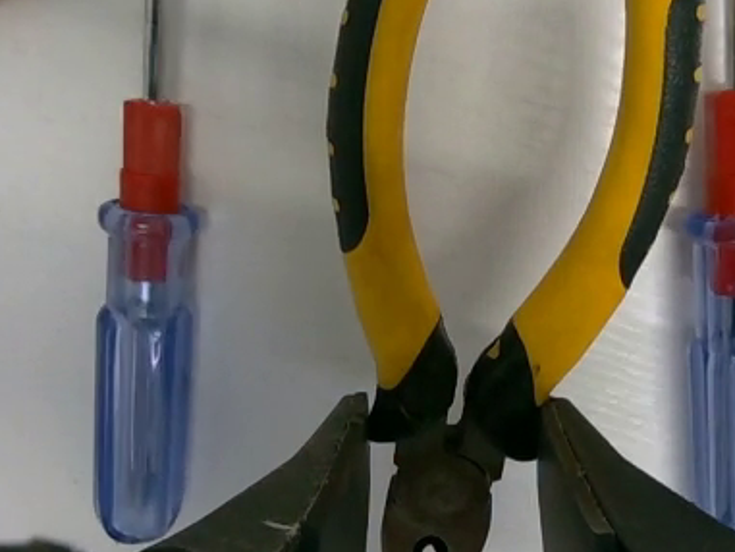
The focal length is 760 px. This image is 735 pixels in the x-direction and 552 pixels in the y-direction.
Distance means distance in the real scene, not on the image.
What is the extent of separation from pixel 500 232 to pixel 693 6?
0.072 meters

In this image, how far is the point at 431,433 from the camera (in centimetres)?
13.4

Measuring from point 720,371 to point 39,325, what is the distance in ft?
0.514

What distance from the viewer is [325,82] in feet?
0.544

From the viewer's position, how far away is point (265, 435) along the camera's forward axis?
0.614ft

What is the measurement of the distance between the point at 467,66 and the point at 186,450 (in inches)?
4.40

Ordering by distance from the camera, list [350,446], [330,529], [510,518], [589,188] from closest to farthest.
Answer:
1. [330,529]
2. [350,446]
3. [589,188]
4. [510,518]

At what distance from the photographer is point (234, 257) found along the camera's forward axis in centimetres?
17.8

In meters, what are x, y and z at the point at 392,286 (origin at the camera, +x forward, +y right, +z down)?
(0.124, 0.004, 0.002)

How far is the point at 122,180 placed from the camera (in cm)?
16.6

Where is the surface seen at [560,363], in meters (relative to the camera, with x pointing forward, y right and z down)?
(0.126, 0.033, 0.015)

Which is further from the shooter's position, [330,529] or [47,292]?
[47,292]

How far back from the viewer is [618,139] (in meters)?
0.112

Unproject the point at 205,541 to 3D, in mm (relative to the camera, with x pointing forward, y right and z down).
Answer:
(83, -17, 28)

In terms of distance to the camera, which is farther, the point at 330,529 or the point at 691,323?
the point at 691,323

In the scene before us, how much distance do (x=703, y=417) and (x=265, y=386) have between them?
0.101m

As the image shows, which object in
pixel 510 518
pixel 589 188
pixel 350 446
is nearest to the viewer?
pixel 350 446

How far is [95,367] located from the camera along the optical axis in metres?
0.191

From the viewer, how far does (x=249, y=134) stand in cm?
17.1

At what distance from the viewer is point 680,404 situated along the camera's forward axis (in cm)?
16.7

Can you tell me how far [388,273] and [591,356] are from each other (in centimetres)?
6.8

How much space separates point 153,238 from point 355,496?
0.077 m

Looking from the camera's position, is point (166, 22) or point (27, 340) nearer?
point (166, 22)
